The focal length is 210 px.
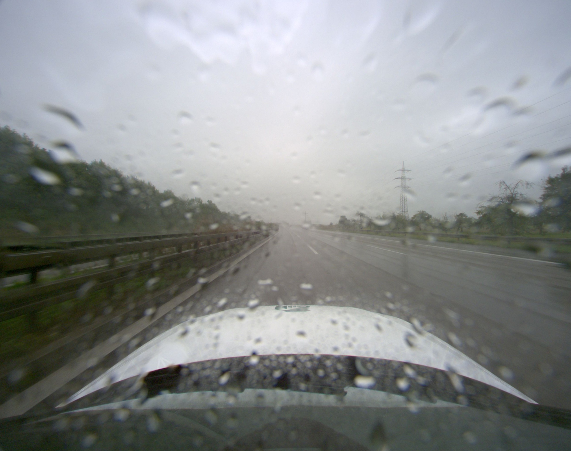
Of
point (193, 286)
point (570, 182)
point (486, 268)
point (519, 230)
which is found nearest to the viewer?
point (193, 286)

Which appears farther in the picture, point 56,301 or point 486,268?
point 486,268

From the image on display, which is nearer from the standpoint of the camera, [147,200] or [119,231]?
[119,231]

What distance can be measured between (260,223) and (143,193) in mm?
30608

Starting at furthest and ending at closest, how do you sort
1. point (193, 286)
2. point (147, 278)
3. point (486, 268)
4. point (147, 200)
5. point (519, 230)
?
point (147, 200) > point (519, 230) > point (486, 268) > point (147, 278) > point (193, 286)

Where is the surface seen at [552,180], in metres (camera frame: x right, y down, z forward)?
(27.59, -4.58, 22.39)

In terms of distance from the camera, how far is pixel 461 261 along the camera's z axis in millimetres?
8479

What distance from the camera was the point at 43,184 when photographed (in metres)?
25.6

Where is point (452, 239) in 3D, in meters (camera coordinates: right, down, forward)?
(13.67, 1.29, 17.87)

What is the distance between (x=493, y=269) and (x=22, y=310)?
10785 mm

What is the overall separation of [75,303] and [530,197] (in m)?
42.7

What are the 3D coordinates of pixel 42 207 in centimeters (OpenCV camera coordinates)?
(-2949, -202, 2550)

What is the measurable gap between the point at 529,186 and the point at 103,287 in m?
44.8

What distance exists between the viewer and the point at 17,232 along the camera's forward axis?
21.1 m

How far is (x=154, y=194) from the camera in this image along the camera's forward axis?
1865 inches

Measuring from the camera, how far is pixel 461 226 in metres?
39.5

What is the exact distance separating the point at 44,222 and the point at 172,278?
31013mm

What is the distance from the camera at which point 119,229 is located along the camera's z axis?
33426 mm

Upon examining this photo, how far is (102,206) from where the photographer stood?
3542 cm

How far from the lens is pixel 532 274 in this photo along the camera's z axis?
243 inches

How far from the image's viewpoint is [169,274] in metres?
6.33

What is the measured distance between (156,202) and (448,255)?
55589mm

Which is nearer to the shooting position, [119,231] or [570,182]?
[570,182]
